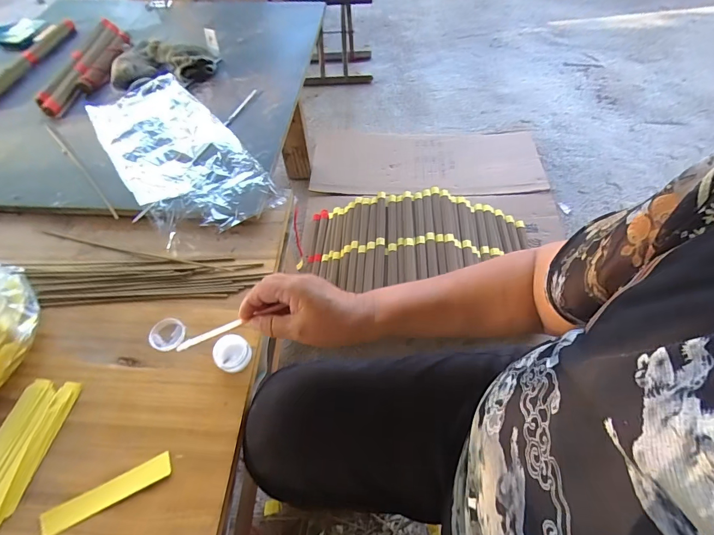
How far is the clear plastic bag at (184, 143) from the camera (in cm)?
57.1
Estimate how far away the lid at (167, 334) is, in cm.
41.5
